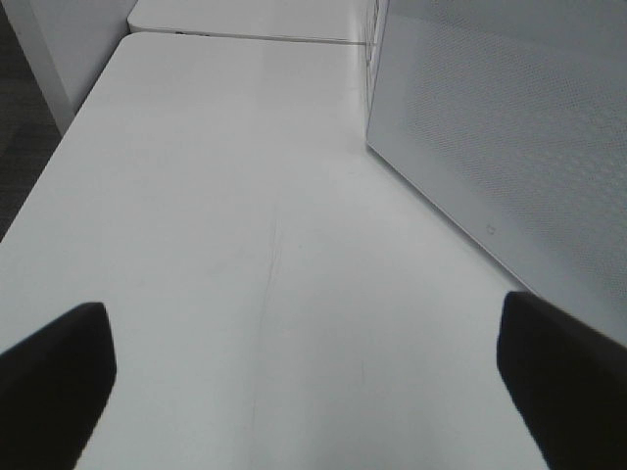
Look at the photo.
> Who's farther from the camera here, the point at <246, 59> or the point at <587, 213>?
the point at <246, 59>
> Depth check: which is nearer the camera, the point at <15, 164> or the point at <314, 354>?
the point at <314, 354>
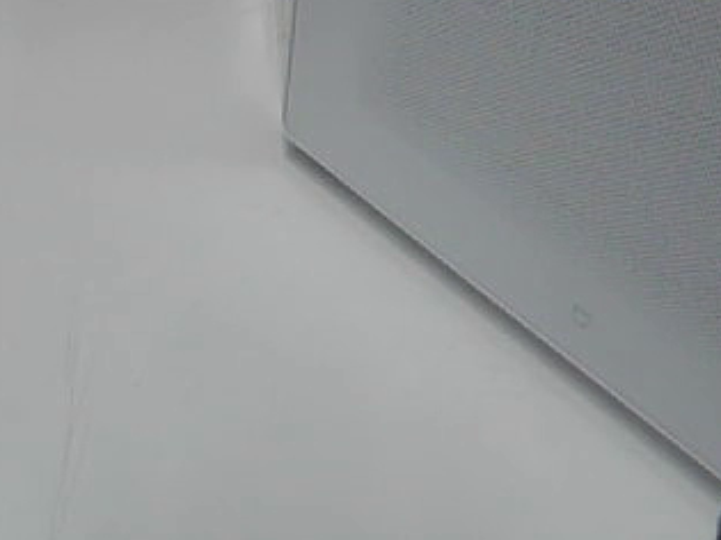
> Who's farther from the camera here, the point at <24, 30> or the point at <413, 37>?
the point at <24, 30>
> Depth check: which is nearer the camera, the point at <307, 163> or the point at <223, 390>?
the point at <223, 390>
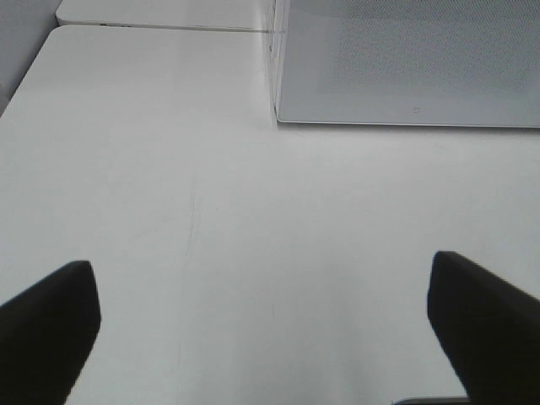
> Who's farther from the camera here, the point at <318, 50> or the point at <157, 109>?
the point at <157, 109>
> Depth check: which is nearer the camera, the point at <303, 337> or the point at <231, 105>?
the point at <303, 337>
